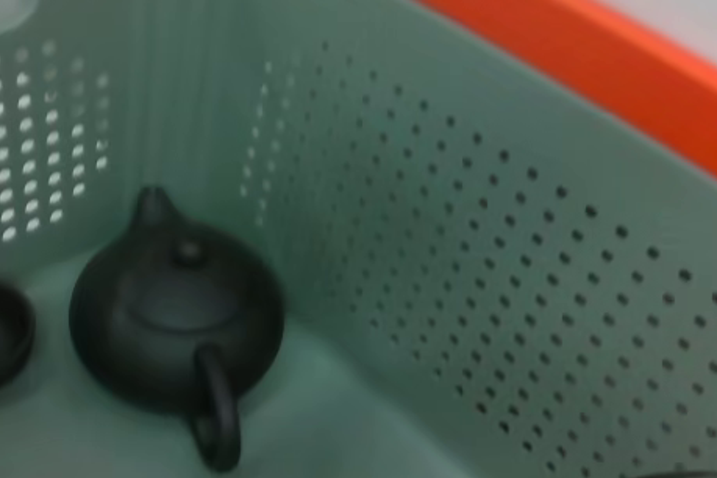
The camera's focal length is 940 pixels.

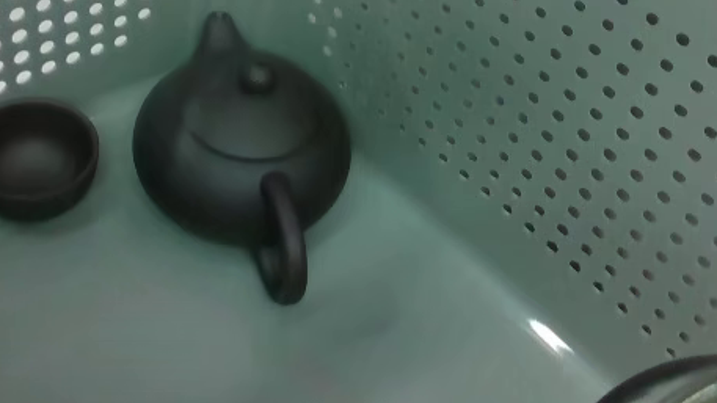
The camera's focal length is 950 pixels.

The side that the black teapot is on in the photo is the left.
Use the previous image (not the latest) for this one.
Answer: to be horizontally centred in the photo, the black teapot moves right.
